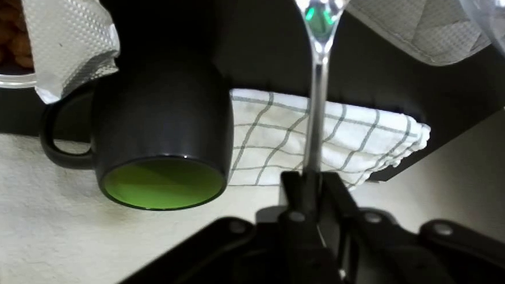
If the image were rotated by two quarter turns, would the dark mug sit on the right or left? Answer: right
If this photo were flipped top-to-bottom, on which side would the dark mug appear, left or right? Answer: left
